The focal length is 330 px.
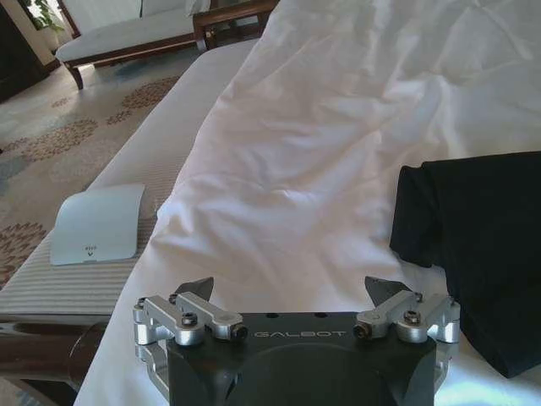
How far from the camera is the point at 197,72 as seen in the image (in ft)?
4.431

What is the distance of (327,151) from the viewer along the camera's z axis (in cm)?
40.5

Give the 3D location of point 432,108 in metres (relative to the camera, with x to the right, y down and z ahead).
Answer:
(0.191, -0.119, 0.398)

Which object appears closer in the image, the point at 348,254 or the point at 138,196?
the point at 348,254

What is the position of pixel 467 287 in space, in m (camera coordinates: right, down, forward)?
(0.138, 0.056, 0.235)

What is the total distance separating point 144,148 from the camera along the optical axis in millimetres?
930

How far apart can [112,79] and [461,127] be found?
359.7cm

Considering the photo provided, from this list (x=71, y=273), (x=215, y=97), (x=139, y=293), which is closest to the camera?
(x=139, y=293)

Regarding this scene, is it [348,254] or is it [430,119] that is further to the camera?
[430,119]

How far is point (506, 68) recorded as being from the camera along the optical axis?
1.399 feet

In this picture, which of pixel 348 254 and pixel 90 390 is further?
pixel 348 254

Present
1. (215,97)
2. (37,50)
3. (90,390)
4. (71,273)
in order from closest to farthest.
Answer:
(90,390) < (71,273) < (215,97) < (37,50)

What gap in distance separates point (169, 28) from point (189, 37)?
0.590ft

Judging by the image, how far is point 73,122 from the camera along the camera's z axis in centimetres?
256.3

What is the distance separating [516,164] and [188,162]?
1.112 feet

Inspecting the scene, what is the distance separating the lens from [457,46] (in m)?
0.531

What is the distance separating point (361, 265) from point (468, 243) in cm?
8.2

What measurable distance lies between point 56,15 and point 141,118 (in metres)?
3.451

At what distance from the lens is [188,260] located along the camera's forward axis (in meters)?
0.295

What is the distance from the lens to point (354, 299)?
0.256 m

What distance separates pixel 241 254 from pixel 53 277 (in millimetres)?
484

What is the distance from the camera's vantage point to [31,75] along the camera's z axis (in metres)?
3.860

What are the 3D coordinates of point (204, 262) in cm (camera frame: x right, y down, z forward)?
(-6.0, 4.9, 29.7)
